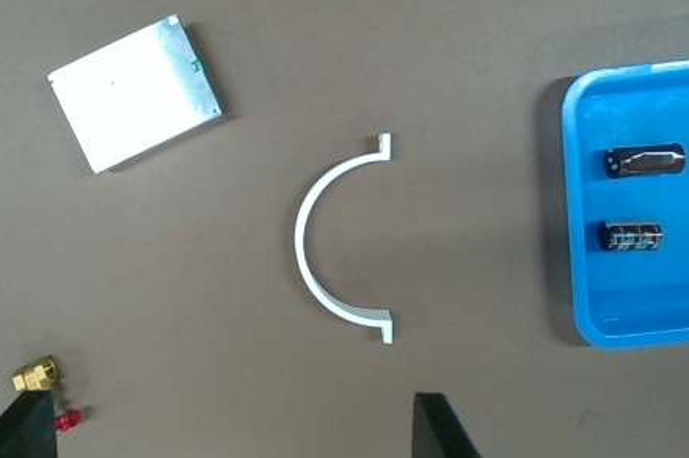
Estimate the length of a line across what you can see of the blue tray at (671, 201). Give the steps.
Actual size ≈ 25.9 cm
Opposite edges: (664, 65), (680, 341)
Size in pixels = √((680 - 664)² + (341 - 65)²) = 276 px
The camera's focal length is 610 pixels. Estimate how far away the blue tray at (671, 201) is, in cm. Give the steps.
Distance = focal length × actual size / size in pixels = 610 × 25.9 / 276 = 57.2 cm
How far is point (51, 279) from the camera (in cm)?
60.4
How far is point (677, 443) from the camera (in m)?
0.614
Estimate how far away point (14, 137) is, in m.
0.590
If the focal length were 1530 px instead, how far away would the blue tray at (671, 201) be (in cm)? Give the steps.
Distance = focal length × actual size / size in pixels = 1530 × 25.9 / 276 = 143.6 cm
